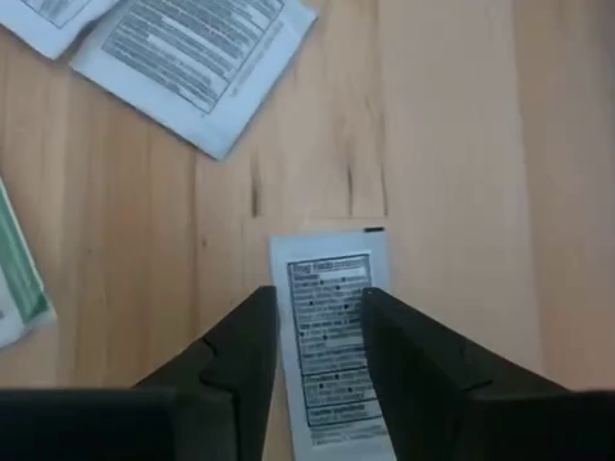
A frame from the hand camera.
Q1. Let me know whether pixel x=290, y=270 is farther from the camera than 6 cm. (Y/N)
A1. Y.

Q2. is pixel x=592, y=197 behind pixel x=95, y=374 depth-wise
(Y/N)
A2. Y.

Q3. checking depth order, pixel x=459, y=196 or pixel x=117, y=418 nearer the camera? Answer in a sentence.
A3. It's pixel x=117, y=418.

Q4. camera to pixel x=136, y=275 distance pls
Give it in centimeters. Answer in a sentence.
A4. It's about 10.3 cm away.

Q5. what depth is pixel x=513, y=265 at
Give it in centimeters. Tell me briefly.
A5. About 12.3 cm.

